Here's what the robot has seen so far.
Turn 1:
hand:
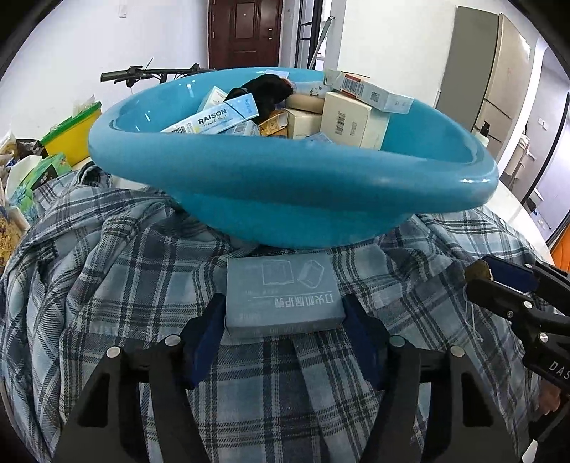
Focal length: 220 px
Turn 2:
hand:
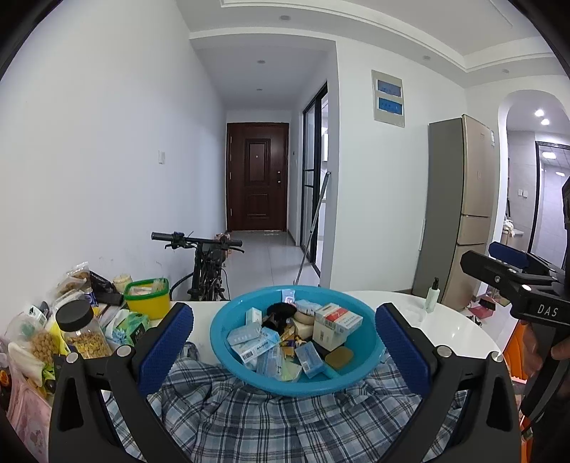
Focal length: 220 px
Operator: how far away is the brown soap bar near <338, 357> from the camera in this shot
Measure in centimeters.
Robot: about 40.7 cm
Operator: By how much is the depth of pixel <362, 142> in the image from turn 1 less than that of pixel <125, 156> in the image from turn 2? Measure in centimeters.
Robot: 58.7 cm
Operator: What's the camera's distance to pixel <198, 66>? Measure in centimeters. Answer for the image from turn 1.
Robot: about 60.1 cm
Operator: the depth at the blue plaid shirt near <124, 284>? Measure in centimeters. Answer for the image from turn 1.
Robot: about 12.2 cm
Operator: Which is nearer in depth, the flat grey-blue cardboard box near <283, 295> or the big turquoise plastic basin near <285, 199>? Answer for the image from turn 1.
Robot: the big turquoise plastic basin
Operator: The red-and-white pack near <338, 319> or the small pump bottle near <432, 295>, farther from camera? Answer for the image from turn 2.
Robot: the small pump bottle
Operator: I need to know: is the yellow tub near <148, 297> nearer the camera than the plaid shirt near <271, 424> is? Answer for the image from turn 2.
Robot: nope
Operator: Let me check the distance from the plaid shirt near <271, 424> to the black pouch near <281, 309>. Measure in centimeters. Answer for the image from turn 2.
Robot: about 26.3 cm
